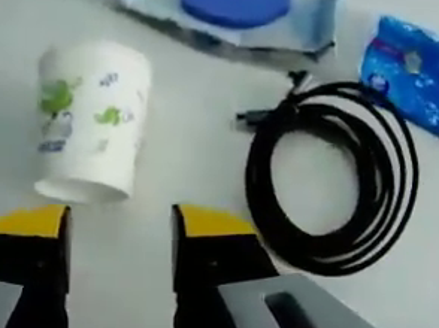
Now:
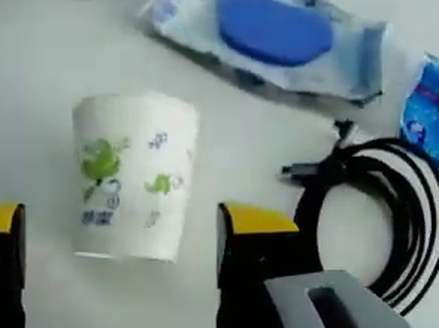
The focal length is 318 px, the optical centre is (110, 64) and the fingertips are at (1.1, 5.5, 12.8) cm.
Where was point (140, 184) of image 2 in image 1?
[91, 115]
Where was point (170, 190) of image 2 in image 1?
[120, 122]
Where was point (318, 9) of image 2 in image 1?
out of view
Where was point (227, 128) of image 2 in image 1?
[184, 82]
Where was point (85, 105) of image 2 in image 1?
[47, 56]
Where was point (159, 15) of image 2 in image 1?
out of view
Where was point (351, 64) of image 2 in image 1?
[306, 24]
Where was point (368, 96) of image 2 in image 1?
[320, 48]
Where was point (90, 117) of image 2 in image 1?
[50, 64]
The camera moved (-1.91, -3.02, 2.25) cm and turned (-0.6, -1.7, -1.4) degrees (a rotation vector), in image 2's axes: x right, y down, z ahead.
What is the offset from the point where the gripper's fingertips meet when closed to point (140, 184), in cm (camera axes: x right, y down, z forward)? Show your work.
Same point in image 1: (91, 115)
Lens distortion: too large to triangulate
Estimated depth ≈ 13.5 cm
Right of the camera ≈ 1.3 cm
Down from the camera ≈ 5.4 cm
Offset = (right, down, depth) - fingertips = (1.3, 5.4, 13.5) - (1.1, 5.5, 12.8) = (0.2, -0.1, 0.7) cm
Is that point where the fingertips would close? maybe
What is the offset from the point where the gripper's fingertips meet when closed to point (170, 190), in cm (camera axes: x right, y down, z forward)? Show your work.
Same point in image 1: (120, 122)
Lens distortion: too large to triangulate
Estimated depth ≈ 13.8 cm
Right of the camera ≈ 2.8 cm
Down from the camera ≈ 5.9 cm
Offset = (right, down, depth) - fingertips = (2.8, 5.9, 13.8) - (1.1, 5.5, 12.8) = (1.7, 0.4, 1.0) cm
Is that point where the fingertips would close? maybe
